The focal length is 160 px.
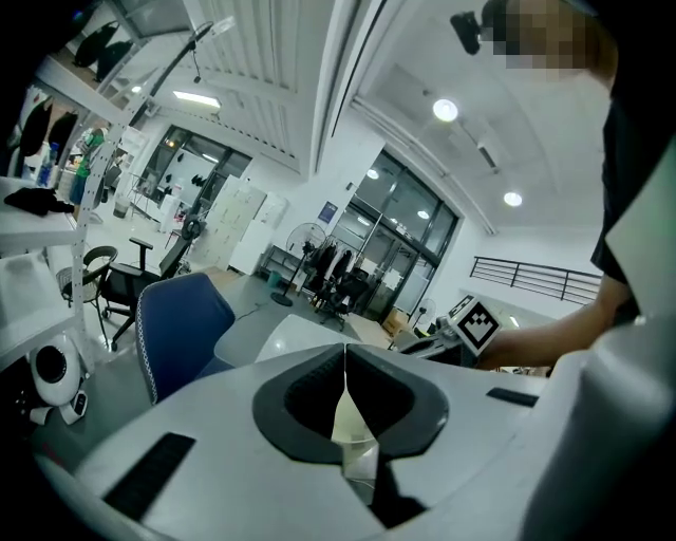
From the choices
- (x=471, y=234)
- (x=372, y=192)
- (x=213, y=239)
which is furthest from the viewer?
(x=471, y=234)

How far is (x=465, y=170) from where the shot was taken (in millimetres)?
3673

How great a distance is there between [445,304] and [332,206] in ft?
15.555

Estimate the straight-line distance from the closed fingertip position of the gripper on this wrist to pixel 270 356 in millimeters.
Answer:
439

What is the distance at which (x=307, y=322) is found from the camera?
2.511ft

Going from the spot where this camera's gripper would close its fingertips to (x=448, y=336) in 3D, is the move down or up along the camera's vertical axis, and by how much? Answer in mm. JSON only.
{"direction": "down", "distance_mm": 62}

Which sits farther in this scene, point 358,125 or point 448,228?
point 448,228

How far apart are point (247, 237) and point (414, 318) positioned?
503.1cm

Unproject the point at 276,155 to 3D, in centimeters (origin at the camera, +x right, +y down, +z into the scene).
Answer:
(-151.2, -254.7, 302.3)

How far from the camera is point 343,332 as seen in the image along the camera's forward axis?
2810 millimetres

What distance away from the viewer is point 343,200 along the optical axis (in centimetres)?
360.6

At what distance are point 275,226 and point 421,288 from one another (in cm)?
465.2

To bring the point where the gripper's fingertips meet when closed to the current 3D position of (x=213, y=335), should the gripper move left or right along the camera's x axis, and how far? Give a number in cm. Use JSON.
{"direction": "left", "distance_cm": 50.5}

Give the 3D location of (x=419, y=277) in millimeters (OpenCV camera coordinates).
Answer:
(2465, 298, 4827)

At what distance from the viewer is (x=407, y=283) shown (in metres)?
4.723

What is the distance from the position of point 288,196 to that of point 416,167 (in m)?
3.620

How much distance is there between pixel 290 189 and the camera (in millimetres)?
3272

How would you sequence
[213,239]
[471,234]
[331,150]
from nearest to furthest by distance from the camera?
[213,239] < [331,150] < [471,234]

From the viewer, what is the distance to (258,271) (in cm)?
321.6

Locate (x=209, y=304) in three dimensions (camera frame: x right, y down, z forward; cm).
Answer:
(-47.6, 13.2, 46.6)

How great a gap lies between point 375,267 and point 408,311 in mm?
1942

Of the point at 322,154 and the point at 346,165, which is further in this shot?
the point at 346,165

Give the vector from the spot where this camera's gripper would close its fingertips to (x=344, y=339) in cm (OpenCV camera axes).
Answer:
(0.2, 31.9, 67.5)

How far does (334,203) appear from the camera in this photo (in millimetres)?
3557

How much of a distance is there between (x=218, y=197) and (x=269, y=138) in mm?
1633

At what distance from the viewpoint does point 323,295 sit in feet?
10.476

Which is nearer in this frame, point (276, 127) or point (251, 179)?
point (276, 127)
